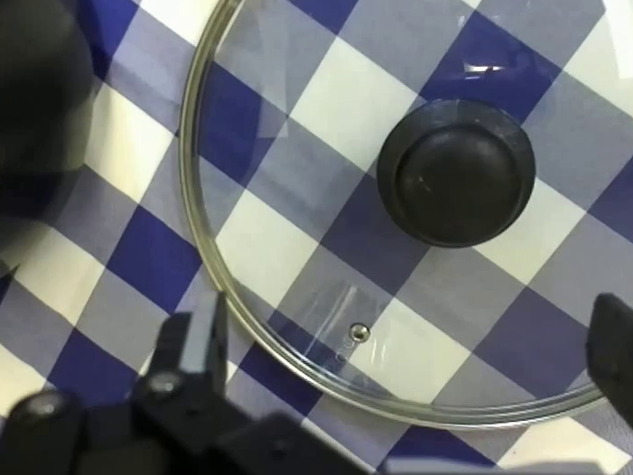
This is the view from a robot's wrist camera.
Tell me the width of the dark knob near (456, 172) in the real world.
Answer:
6.0 cm
